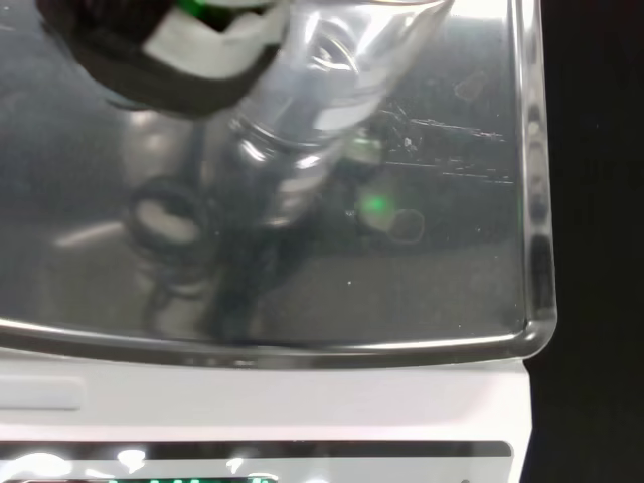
(1) Depth reading at the spot at pixel column 305, row 381? Roughly is fine.
Solution: About 19 centimeters from the camera.
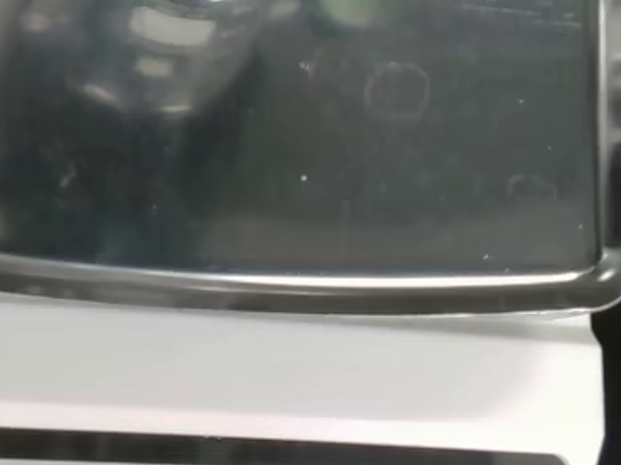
(2) Depth reading at the spot at pixel column 414, row 301? Roughly is fine.
Solution: About 18 centimeters from the camera.
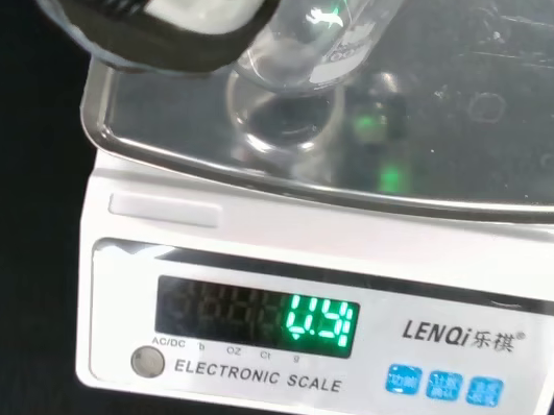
(3) Depth reading at the spot at pixel column 284, row 229? Roughly is fine.
Solution: About 24 centimeters from the camera.
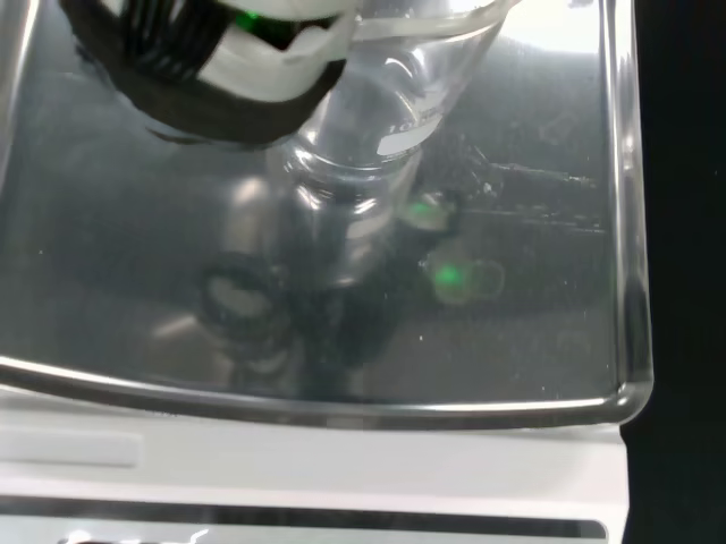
(4) Depth reading at the spot at pixel column 179, row 528? Roughly is fine.
Solution: About 19 centimeters from the camera.
